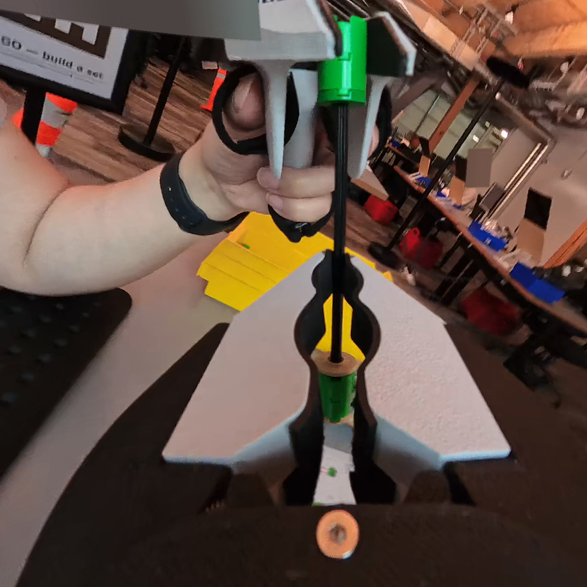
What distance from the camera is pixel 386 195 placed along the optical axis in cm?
170.2

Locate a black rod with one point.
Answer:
(341, 203)

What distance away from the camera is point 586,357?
7.926ft

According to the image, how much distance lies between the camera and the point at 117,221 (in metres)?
0.333

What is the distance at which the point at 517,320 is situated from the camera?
3212 millimetres

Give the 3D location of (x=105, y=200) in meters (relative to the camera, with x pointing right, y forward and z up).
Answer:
(-0.159, 0.339, 0.082)

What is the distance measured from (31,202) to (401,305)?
14.29 inches

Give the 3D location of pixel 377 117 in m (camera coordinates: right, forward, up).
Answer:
(0.041, 0.162, 0.083)

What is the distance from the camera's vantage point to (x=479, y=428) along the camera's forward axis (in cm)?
6.5

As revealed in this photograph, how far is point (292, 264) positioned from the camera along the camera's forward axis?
27.74 inches

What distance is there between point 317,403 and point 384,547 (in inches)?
1.23

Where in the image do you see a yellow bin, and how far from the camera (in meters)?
(254, 268), 0.498 meters

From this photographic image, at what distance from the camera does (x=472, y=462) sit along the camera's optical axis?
0.197 feet

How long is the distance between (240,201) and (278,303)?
17.6 centimetres

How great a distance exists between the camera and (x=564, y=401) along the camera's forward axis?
2.803 m

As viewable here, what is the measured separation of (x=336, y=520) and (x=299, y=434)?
20 millimetres

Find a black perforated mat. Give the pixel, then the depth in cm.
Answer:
[8,365], 31.9 cm

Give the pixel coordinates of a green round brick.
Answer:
[342, 64]
